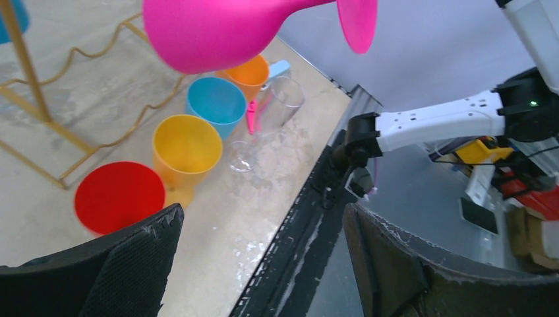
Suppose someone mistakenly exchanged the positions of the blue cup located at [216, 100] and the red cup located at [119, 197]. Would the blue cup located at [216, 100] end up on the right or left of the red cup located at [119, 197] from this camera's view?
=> left
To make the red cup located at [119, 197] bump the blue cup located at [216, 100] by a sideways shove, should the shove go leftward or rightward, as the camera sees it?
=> rightward
